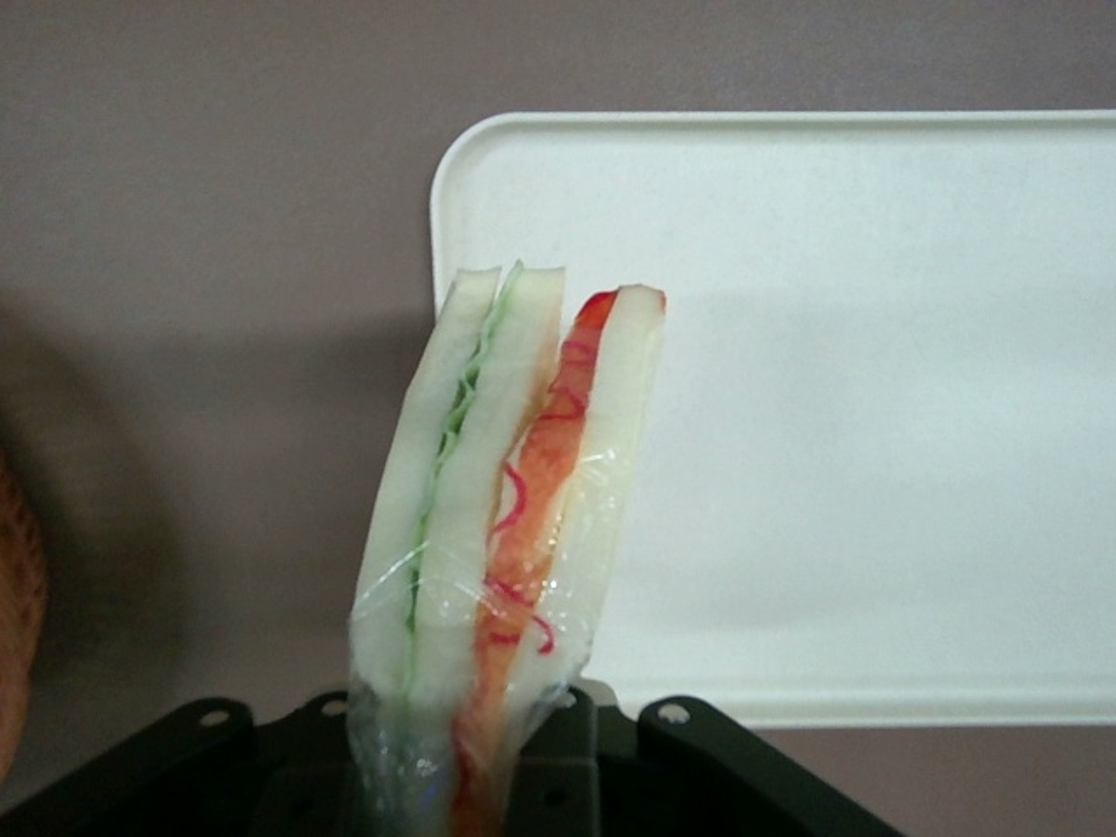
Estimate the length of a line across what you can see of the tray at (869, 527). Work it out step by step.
Real size ~ 27.9 cm
Edges: (773, 113), (775, 723)
Apparent size = sqrt((775 - 773)**2 + (723 - 113)**2) = 610 px
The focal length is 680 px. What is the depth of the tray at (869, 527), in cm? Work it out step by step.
Distance from the camera = focal length * real size / apparent size = 680 * 27.9 / 610 = 31.1 cm
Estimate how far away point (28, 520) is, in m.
0.29
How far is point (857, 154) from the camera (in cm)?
27.0
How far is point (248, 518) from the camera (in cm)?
30.9
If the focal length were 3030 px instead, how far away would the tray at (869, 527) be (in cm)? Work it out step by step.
Distance from the camera = focal length * real size / apparent size = 3030 * 27.9 / 610 = 138.6 cm
